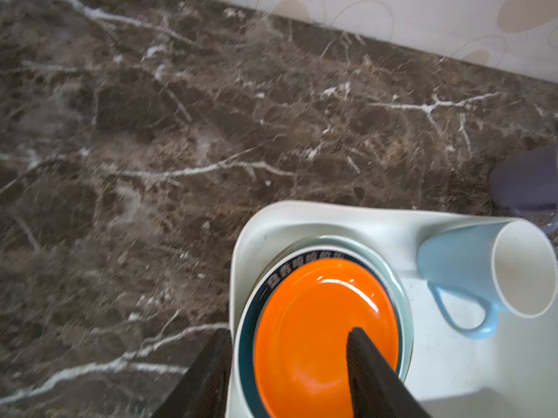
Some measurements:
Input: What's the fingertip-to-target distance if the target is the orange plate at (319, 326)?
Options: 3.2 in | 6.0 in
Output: 6.0 in
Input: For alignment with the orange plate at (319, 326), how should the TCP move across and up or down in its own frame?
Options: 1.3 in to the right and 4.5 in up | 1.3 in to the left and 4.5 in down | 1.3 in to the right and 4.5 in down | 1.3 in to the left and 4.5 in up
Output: 1.3 in to the right and 4.5 in down
